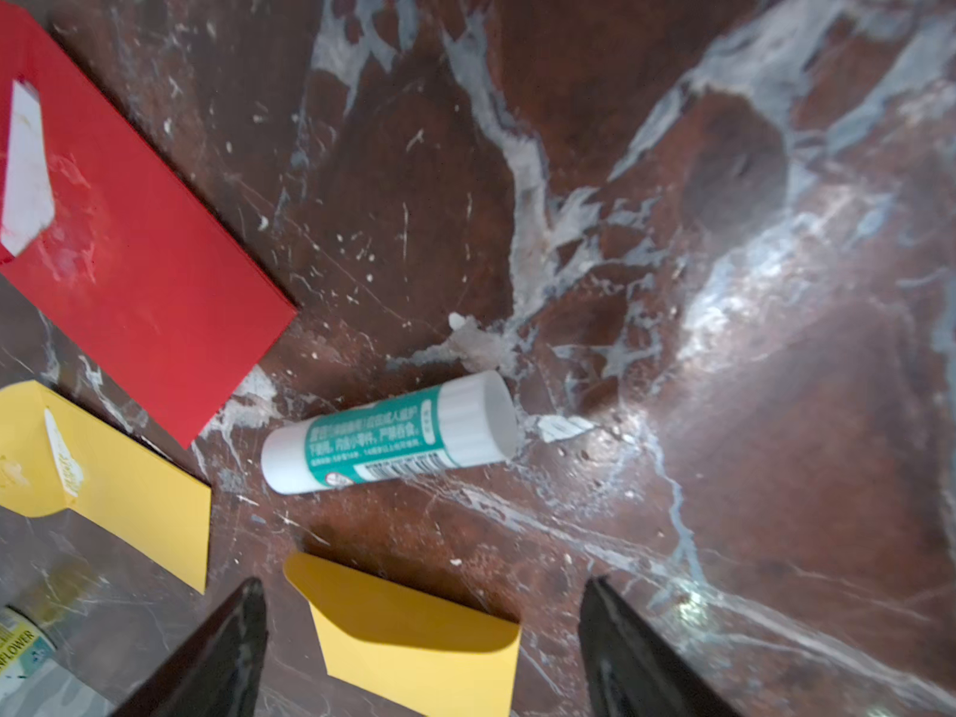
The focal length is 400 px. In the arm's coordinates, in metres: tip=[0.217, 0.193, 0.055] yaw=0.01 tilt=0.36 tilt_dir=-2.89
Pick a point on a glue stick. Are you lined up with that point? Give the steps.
Glue stick: pixel (437, 429)
Spot straight below the gripper: (476, 445)
Offset right in the image ≈ -0.007 m
Offset up in the image ≈ 0.021 m
Image right, in the arm's axes = (cos(yaw), sin(yaw)) = (cos(0.01), sin(0.01)) = (1.000, 0.010)
Image up, in the arm's axes = (-sin(yaw), cos(yaw)) = (-0.010, 1.000)
Move = offset right × image right + offset up × image up = -0.007 × (1.000, 0.010) + 0.021 × (-0.010, 1.000) = (-0.007, 0.021) m
Goal = tip + move = (0.217, 0.193) + (-0.007, 0.021) = (0.210, 0.214) m
Distance to move = √((-0.007)² + 0.021²) = 0.022 m
Lined up (within 0.02 m)? 0.022 ≥ 0.02, so no
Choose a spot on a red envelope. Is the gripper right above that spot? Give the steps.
Red envelope: pixel (138, 275)
Spot straight below the gripper: (476, 445)
Offset right in the image ≈ -0.129 m
Offset up in the image ≈ 0.040 m
Image right, in the arm's axes = (cos(yaw), sin(yaw)) = (cos(0.01), sin(0.01)) = (1.000, 0.010)
Image up, in the arm's axes = (-sin(yaw), cos(yaw)) = (-0.010, 1.000)
Move = offset right × image right + offset up × image up = -0.129 × (1.000, 0.010) + 0.040 × (-0.010, 1.000) = (-0.129, 0.039) m
Goal = tip + move = (0.217, 0.193) + (-0.129, 0.039) = (0.088, 0.232) m
Distance to move = √((-0.129)² + 0.039²) = 0.135 m
Lined up (within 0.02 m)? 0.135 ≥ 0.02, so no
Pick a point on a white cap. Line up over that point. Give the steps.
White cap: pixel (473, 407)
Spot straight below the gripper: (476, 445)
Offset right in the image ≈ 0.001 m
Offset up in the image ≈ 0.028 m
Image right, in the arm's axes = (cos(yaw), sin(yaw)) = (cos(0.01), sin(0.01)) = (1.000, 0.010)
Image up, in the arm's axes = (-sin(yaw), cos(yaw)) = (-0.010, 1.000)
Move = offset right × image right + offset up × image up = 0.001 × (1.000, 0.010) + 0.028 × (-0.010, 1.000) = (0.001, 0.028) m
Goal = tip + move = (0.217, 0.193) + (0.001, 0.028) = (0.218, 0.221) m
Distance to move = √(0.001² + 0.028²) = 0.028 m
Lined up to begin with (within 0.02 m)? 0.028 ≥ 0.02, so no
